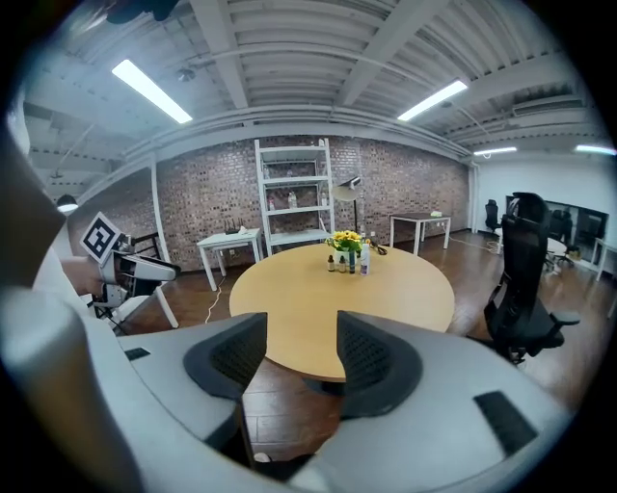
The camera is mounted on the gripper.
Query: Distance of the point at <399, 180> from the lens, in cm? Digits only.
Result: 278.3
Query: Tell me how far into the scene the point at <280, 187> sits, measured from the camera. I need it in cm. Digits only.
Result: 244.6
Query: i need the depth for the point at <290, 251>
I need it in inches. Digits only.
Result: 41.7
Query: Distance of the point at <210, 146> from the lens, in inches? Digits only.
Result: 82.3
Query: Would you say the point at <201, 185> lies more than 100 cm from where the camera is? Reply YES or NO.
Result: YES.
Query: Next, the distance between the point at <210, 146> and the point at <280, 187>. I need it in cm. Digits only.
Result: 153.3
